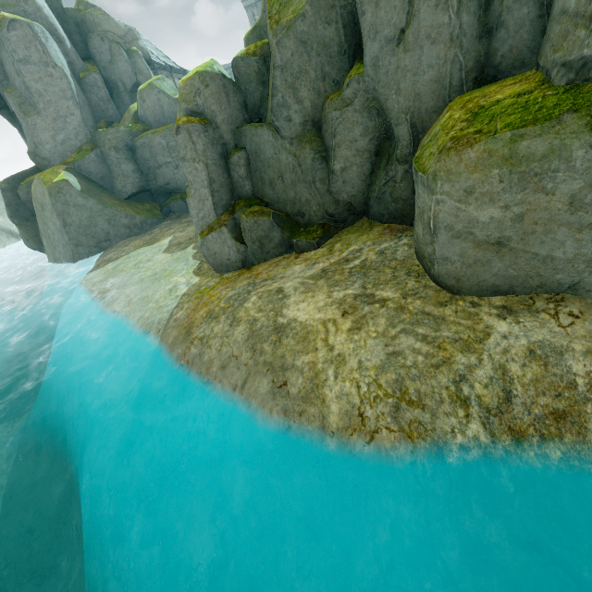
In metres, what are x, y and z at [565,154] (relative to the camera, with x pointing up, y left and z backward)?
(1.75, -3.35, -3.67)

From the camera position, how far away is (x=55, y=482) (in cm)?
1202

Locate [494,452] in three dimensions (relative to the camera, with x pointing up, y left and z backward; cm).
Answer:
(-221, -279, -417)

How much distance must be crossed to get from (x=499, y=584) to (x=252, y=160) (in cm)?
1062

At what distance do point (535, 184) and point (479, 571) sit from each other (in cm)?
530

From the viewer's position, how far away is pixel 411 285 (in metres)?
5.83

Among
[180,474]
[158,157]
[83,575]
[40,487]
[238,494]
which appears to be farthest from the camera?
[158,157]

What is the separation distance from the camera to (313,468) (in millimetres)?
4980

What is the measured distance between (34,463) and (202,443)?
469 inches

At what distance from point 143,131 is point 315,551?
26.1 m

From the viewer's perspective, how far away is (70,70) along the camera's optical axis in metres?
21.6

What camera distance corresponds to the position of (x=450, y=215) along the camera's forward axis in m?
4.40

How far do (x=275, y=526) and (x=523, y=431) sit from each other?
4181 mm

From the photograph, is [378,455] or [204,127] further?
[204,127]

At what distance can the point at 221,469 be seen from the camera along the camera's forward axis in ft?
19.3

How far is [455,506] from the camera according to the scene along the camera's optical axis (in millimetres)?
4238

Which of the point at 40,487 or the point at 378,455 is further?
the point at 40,487

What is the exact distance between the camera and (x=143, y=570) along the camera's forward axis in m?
5.77

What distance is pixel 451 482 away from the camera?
168 inches

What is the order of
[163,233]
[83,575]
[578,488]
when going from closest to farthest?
[578,488] → [83,575] → [163,233]

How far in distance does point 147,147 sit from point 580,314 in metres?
25.2

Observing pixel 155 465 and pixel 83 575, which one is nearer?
pixel 155 465

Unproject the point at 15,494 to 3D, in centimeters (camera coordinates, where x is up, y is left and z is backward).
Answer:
(-812, 1149, -1212)
